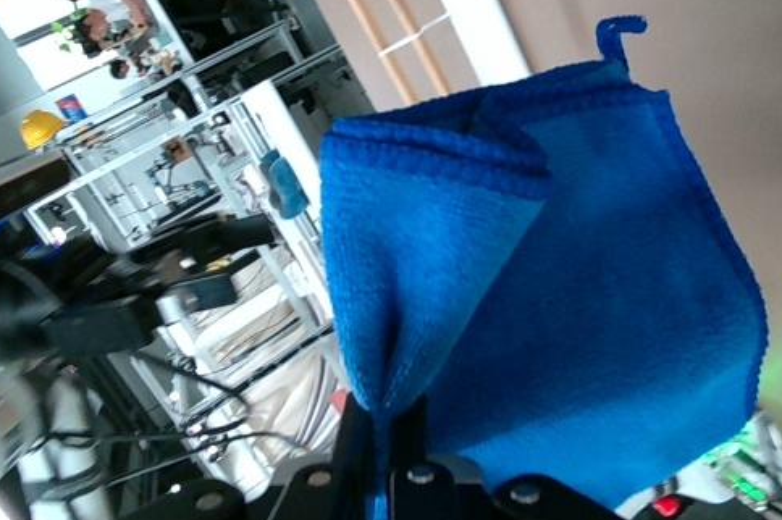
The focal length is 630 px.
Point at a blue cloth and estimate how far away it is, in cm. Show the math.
Location: (545, 291)
Edges: (463, 93), (618, 504)
Apparent span = √((618 - 463)² + (504 - 93)²) = 439 px
True span ≈ 12.0 cm
Depth = focal length · true span / apparent span = 630 · 12.0 / 439 = 17.2 cm
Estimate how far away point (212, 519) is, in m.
0.104
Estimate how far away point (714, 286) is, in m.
0.171
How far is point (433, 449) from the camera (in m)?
0.153
